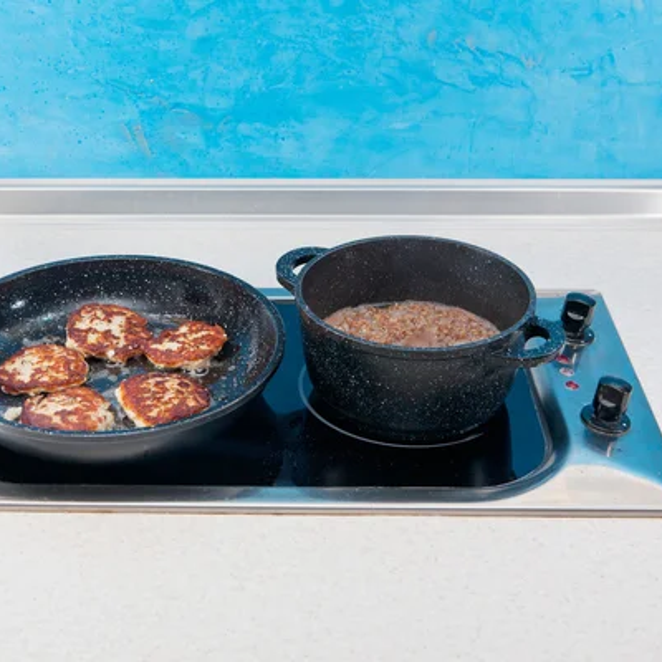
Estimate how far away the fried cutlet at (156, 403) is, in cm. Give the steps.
Opposite edges: (121, 409), (207, 389)
Real size ≈ 8.9 cm
Size in pixels = √((207 − 121)² + (409 − 389)²) = 88 px
Focal length ≈ 920 px
Distance from the camera = focal length × real size / size in pixels = 920 × 8.9 / 88 = 93.0 cm
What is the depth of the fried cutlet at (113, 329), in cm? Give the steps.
Opposite edges: (65, 334), (151, 334)
Real size ≈ 9.8 cm
Size in pixels = 151 − 65 = 86 px
Distance from the camera = focal length × real size / size in pixels = 920 × 9.8 / 86 = 104.8 cm
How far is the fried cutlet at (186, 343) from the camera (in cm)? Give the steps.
Opposite edges: (147, 343), (224, 347)
Real size ≈ 8.6 cm
Size in pixels = √((224 − 147)² + (347 − 343)²) = 77 px
Distance from the camera = focal length × real size / size in pixels = 920 × 8.6 / 77 = 102.8 cm
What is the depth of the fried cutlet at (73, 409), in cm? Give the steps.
Opposite edges: (20, 413), (114, 413)
Real size ≈ 9.3 cm
Size in pixels = 114 − 20 = 94 px
Distance from the camera = focal length × real size / size in pixels = 920 × 9.3 / 94 = 91.0 cm
